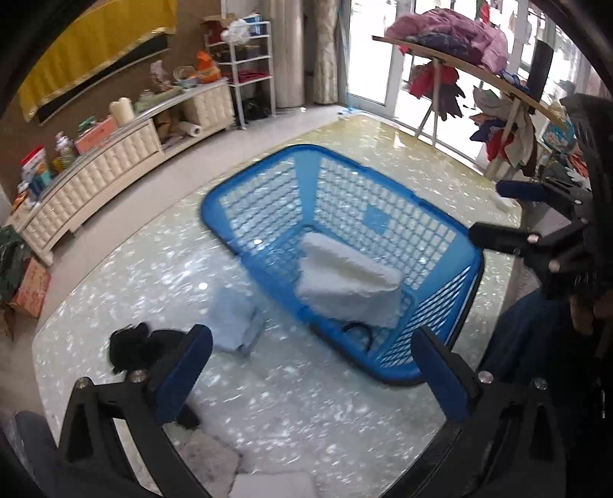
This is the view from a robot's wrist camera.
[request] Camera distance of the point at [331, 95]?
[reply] Close to 171.0 centimeters.
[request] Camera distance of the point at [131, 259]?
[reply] Close to 33.8 centimeters.
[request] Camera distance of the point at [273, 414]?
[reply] Close to 21.9 centimeters.
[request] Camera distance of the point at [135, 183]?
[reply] Close to 117.0 centimeters.
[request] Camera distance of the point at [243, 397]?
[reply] Close to 23.0 centimeters.
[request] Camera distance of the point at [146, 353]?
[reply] Close to 21.5 centimeters.
